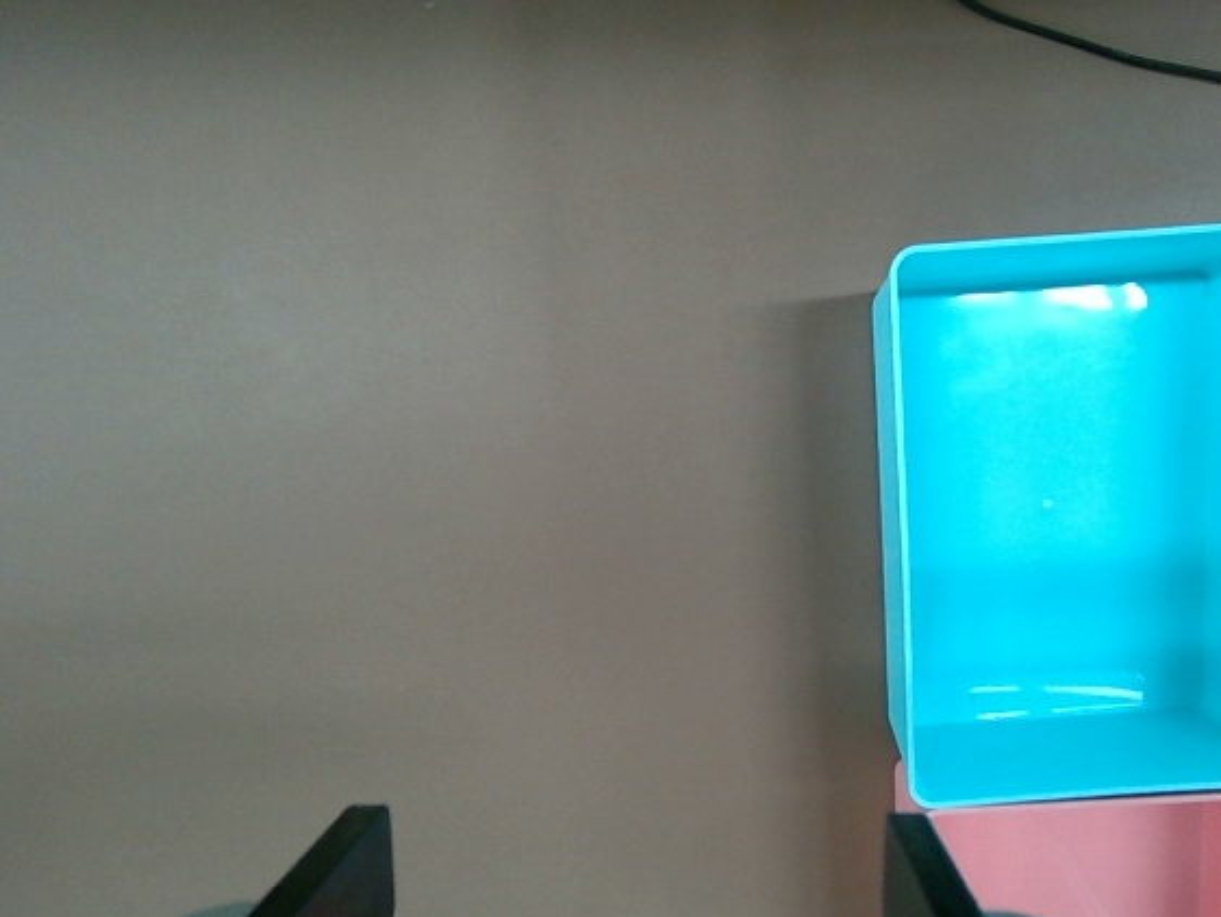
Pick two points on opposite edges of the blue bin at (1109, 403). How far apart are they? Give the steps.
True size ≈ 32.1 cm
Opposite edges: (1103, 234), (1126, 792)
Size in pixels = √((1126 - 1103)² + (792 - 234)²) = 558 px
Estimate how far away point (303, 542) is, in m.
0.578
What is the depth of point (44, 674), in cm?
59.1
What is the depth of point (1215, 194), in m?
0.542
